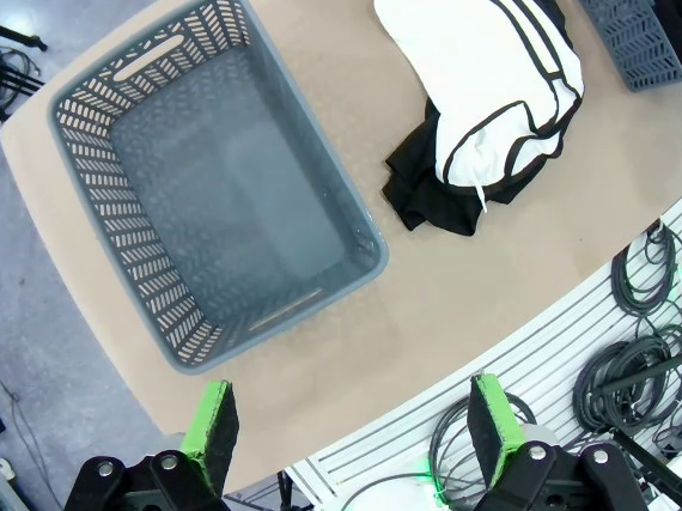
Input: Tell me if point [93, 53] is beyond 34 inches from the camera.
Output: No
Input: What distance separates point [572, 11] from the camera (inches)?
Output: 18.7 inches
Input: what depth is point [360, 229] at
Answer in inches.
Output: 16.1 inches
